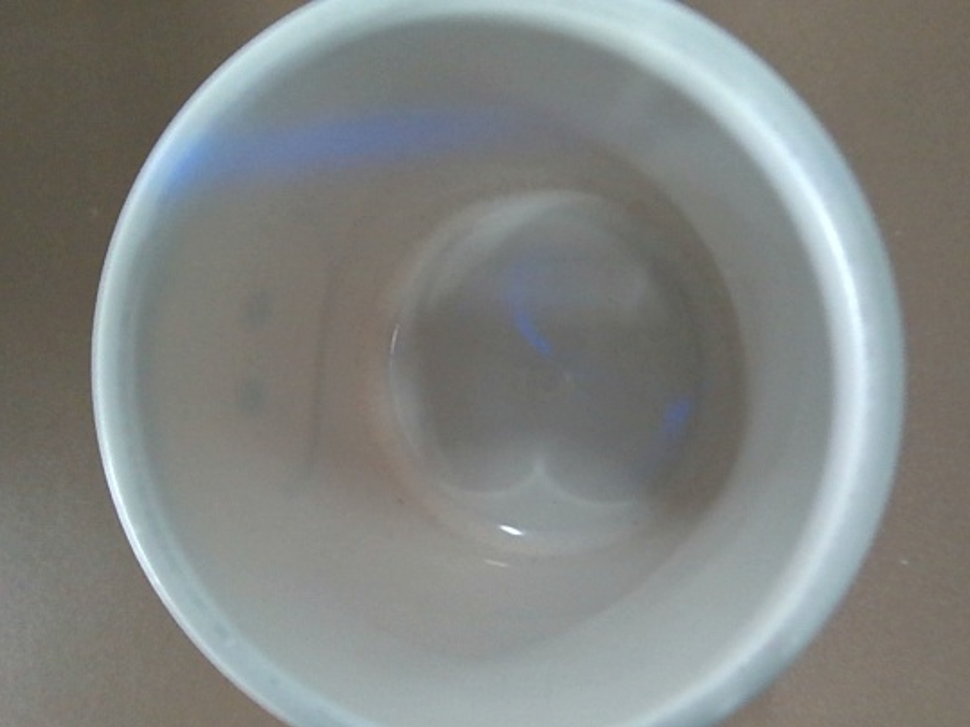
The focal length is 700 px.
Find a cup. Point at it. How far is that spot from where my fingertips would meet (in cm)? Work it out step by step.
Where the fingertips would meet: at (494, 688), depth ≈ 16.4 cm
Cup: at (497, 364), depth ≈ 16.5 cm
Ahead = object depth − fingertip depth = 16.5 − 16.4 = 0.1 cm
Right of the fingertips ≈ 0.1 cm
Down from the fingertips ≈ -7.6 cm
Distance = √(ahead² + right² + down²) = √(0.1² + 0.1² + (-7.6)²) = 7.6 cm
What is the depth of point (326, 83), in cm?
8.5
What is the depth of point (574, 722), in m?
0.086
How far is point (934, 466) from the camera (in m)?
0.157
